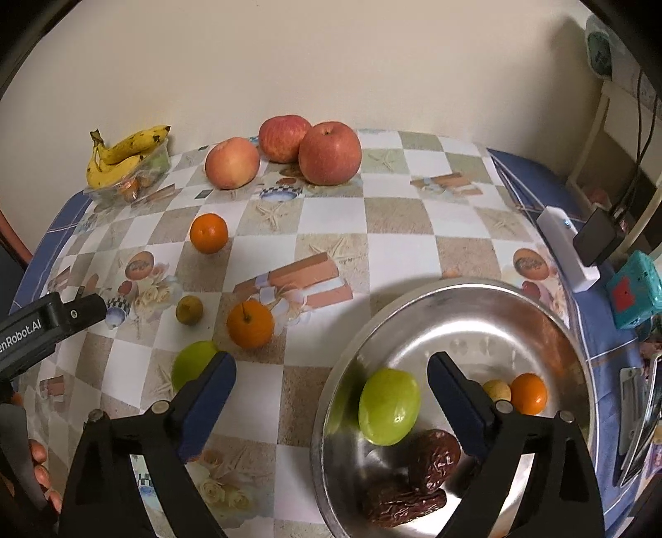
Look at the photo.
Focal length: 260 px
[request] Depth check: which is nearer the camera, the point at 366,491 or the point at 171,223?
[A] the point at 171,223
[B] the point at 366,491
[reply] [B] the point at 366,491
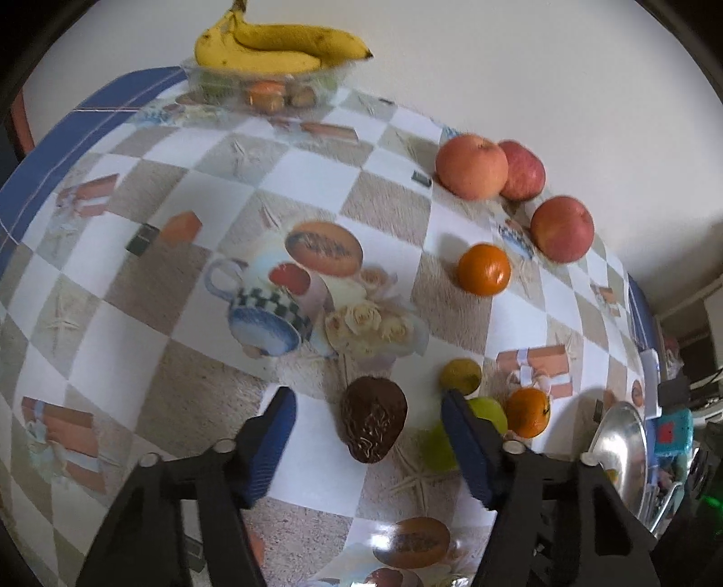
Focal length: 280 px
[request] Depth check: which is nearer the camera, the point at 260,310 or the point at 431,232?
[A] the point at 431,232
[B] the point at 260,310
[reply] [B] the point at 260,310
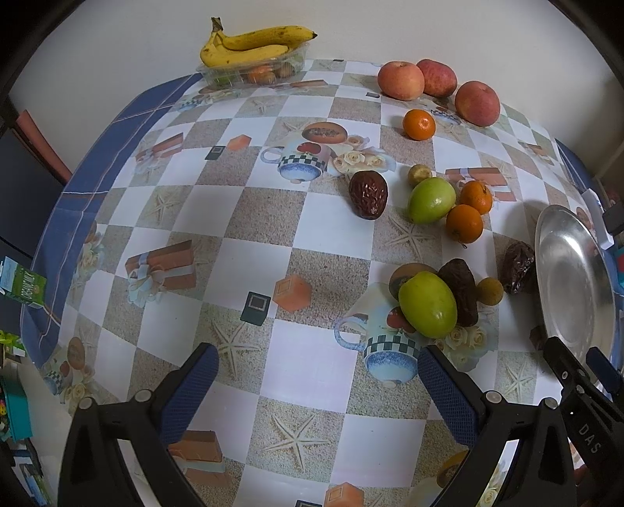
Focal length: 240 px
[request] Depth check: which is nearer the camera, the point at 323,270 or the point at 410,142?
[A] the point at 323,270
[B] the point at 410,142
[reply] [A] the point at 323,270
